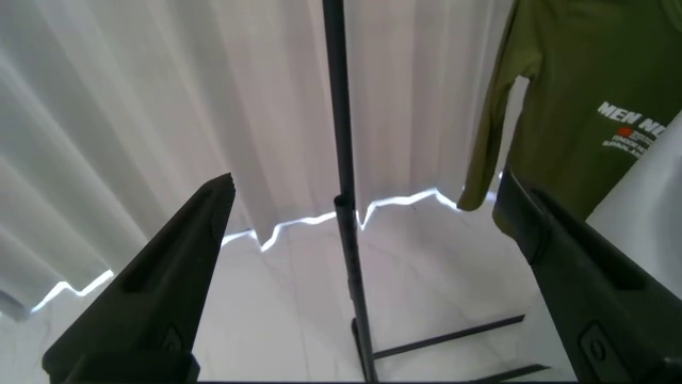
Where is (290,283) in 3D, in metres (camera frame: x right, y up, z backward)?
(-0.176, -0.323, -1.248)

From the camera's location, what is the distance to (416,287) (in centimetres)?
118.9

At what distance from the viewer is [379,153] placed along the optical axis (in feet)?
4.32

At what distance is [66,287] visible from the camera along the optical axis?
1.28 metres

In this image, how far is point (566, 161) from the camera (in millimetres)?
596

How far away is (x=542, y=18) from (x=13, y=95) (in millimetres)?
1180

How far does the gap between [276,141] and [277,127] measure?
57 mm

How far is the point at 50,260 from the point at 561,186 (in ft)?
4.98

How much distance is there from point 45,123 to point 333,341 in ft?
3.36

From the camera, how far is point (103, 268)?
125.8 centimetres

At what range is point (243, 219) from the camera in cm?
134.8

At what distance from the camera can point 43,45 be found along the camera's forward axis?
2.685 feet

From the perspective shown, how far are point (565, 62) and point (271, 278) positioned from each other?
1084 mm

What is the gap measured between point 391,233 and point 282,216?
0.45 metres

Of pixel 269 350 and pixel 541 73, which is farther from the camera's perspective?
pixel 269 350

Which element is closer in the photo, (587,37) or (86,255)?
(587,37)

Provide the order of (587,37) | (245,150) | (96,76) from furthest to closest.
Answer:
(245,150), (96,76), (587,37)

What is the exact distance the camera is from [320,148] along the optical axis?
1.25m

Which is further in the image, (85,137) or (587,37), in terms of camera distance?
(85,137)

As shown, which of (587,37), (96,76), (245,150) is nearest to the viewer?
(587,37)

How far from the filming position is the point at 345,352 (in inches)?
41.25

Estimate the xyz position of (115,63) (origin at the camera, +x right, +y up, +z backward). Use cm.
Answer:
(-58.7, 34.4, -89.2)

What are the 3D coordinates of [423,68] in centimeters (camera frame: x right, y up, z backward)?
(27.5, 40.7, -111.6)
